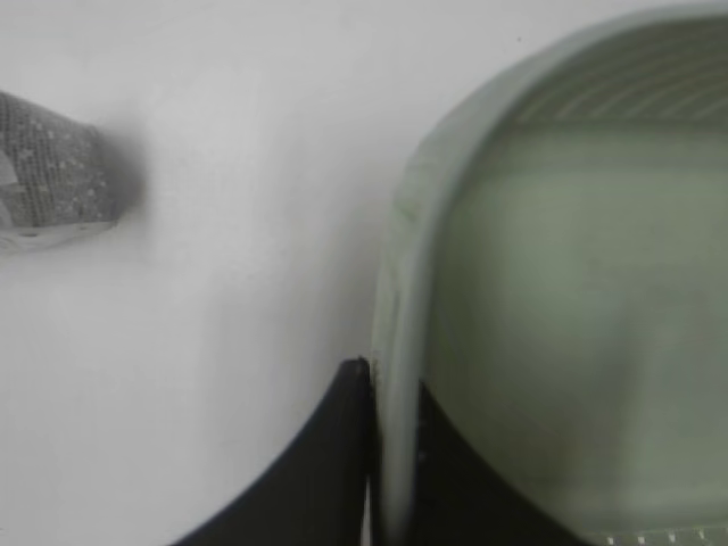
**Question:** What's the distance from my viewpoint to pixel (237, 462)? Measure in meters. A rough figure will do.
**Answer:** Around 0.24 meters.

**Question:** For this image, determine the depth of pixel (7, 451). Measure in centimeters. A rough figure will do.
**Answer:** Roughly 22 centimeters from the viewpoint.

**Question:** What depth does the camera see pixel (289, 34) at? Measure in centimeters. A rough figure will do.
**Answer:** It's 22 centimeters away.

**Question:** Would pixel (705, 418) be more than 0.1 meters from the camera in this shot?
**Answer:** Yes.

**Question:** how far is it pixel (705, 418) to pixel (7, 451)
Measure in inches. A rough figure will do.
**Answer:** About 11 inches.

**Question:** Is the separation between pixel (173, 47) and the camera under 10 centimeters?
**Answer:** No.

